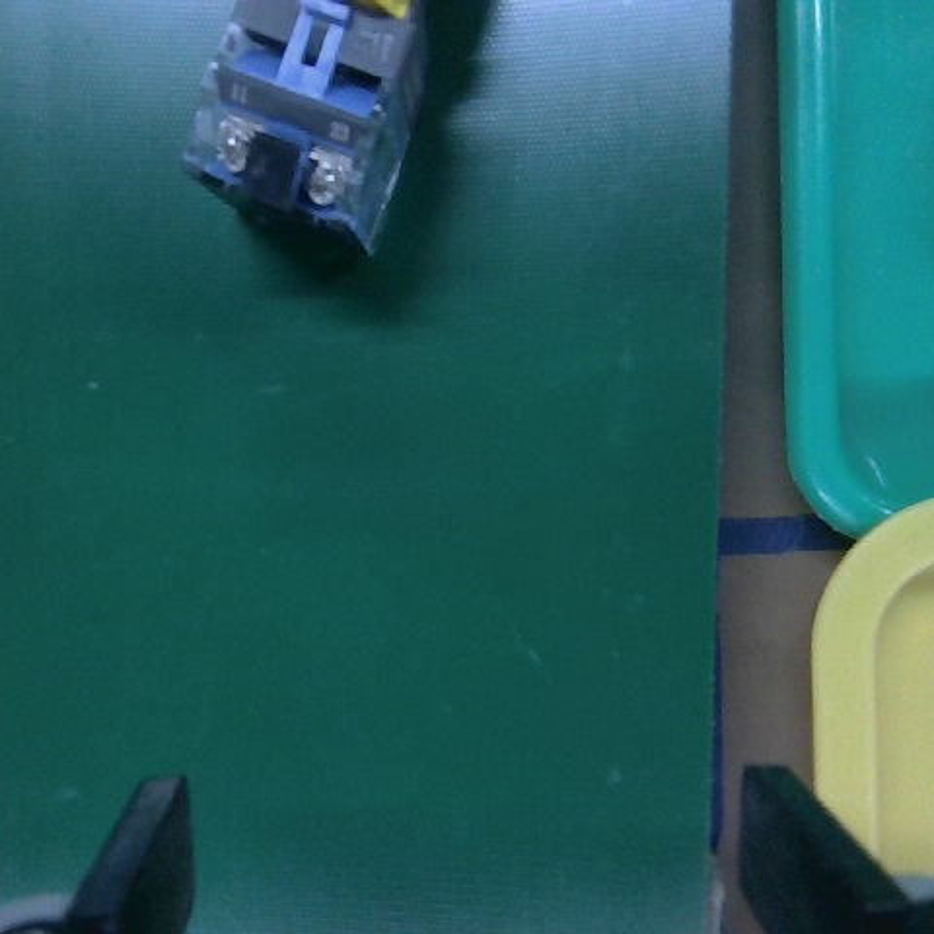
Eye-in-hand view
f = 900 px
Sideways distance, fingertips to the green tray at (898, 88)?
=> Right 4.5 inches
Must the end effector translate rightward to align with the yellow tray at (915, 613)? Reply YES or NO.
=> YES
Along the approach vector, what's the offset from the TCP to the green tray at (898, 88)?
=> 3.1 inches
What forward distance along the gripper's axis separates the fingertips from the yellow tray at (915, 613)?
=> 3.0 inches
